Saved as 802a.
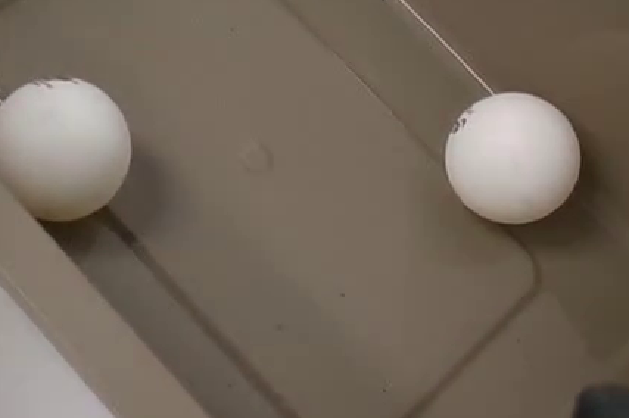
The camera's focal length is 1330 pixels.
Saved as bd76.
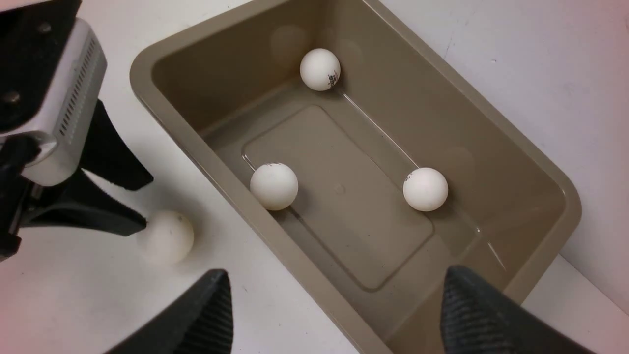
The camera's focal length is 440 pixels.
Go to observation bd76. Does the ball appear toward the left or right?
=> right
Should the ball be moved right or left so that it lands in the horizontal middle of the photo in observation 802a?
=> left
